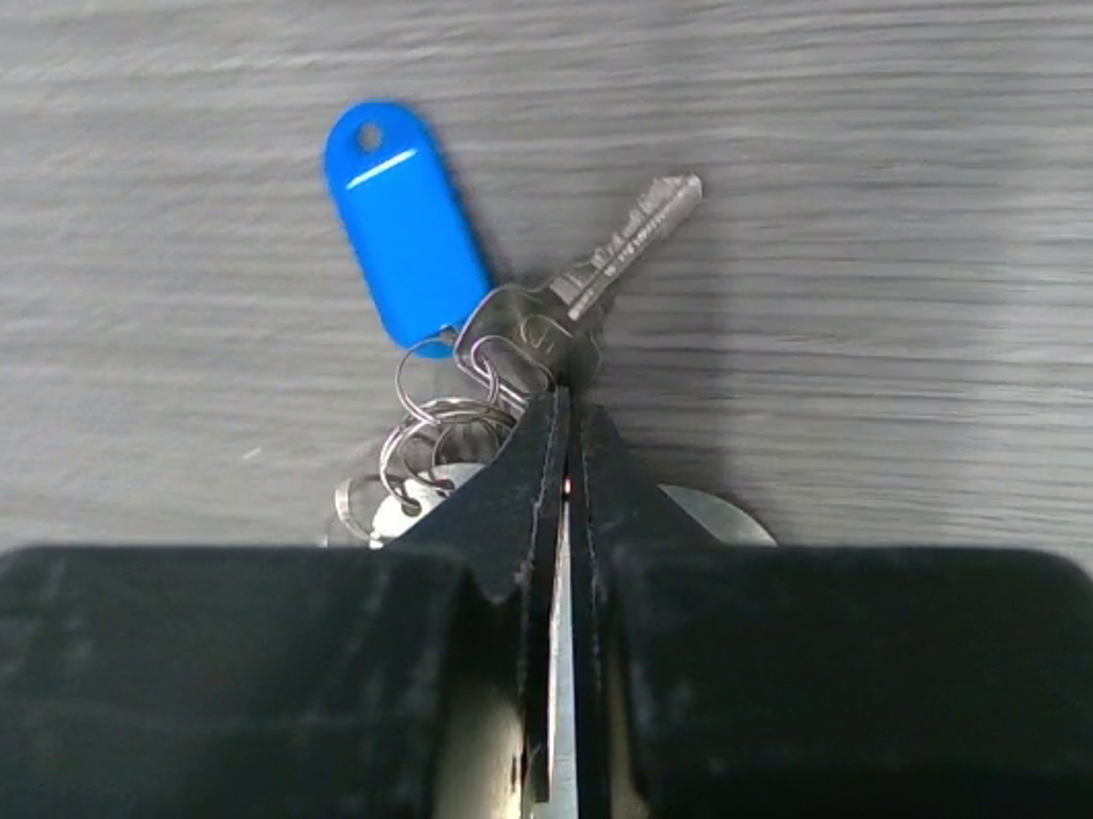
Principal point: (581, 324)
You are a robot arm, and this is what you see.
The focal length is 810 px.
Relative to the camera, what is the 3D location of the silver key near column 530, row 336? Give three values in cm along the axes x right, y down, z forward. [-0.9, 0.2, 14.7]
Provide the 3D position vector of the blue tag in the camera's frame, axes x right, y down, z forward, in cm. [-3.2, -1.8, 14.6]
